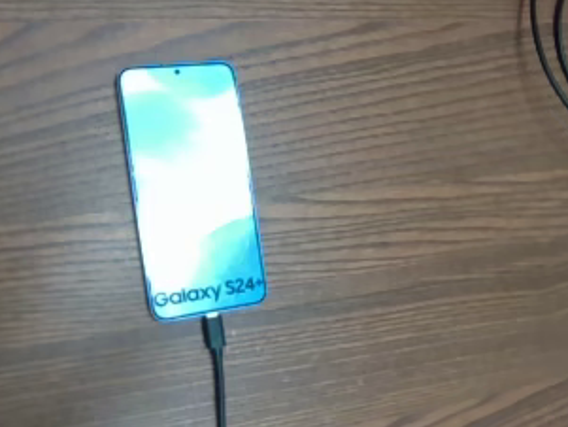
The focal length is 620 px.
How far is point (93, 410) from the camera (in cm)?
36.8
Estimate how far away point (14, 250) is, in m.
0.358
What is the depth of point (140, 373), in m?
0.378
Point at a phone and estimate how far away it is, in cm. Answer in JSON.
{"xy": [182, 106], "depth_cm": 38.5}
